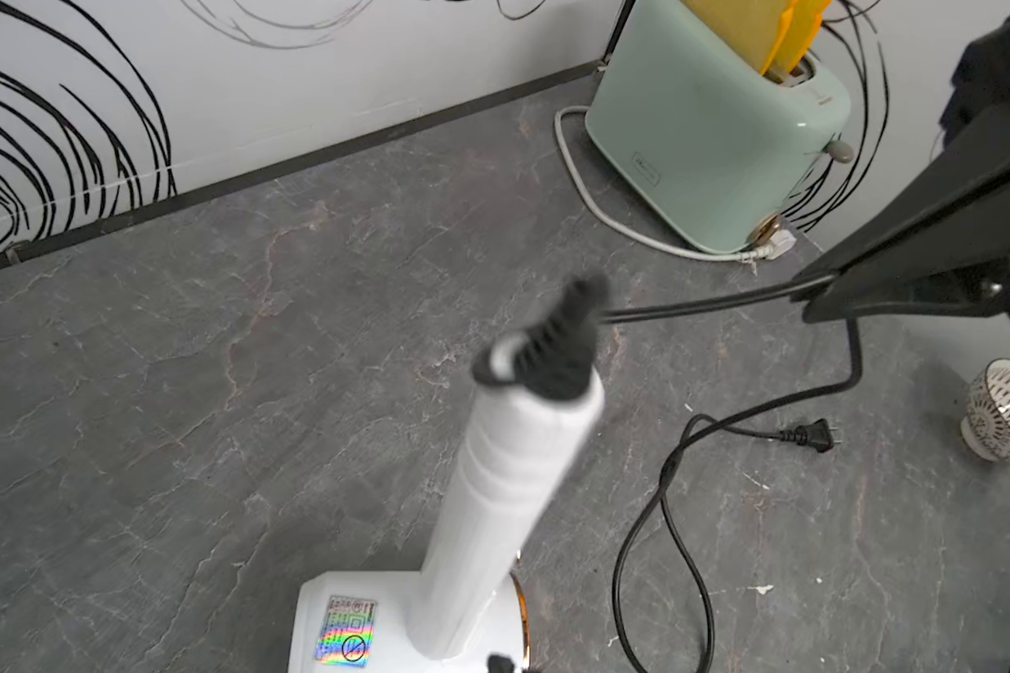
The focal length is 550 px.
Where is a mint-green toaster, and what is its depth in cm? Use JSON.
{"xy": [715, 135], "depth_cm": 51.3}
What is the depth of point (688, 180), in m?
0.555
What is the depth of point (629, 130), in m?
0.581
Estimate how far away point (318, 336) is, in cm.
42.6
